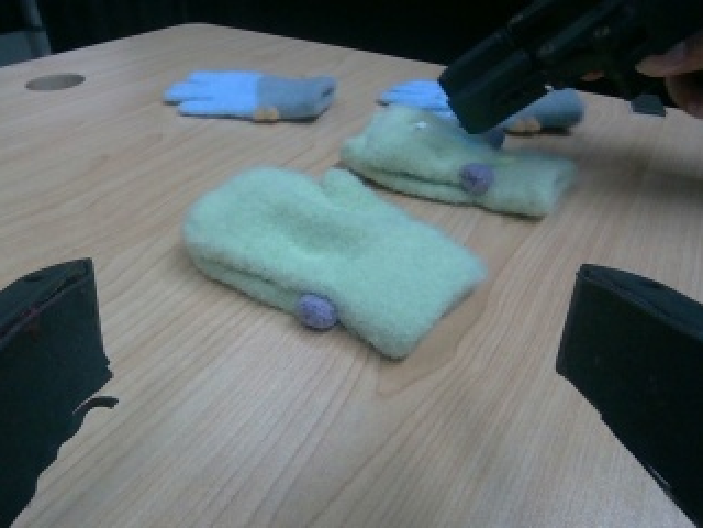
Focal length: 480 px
<question>The gripper's maximum opening is 140 millimeters. Is the mitten at (304,240) narrow enough to go between the fingers? True or false?</question>
<answer>True</answer>
<question>to bring the mitten at (304,240) to the light blue glove at (255,95), closer to camera or farther from camera?</question>
<answer>farther</answer>
<question>relative to the light blue glove at (255,95), is the mitten at (304,240) down or up in the photo</question>
<answer>down</answer>
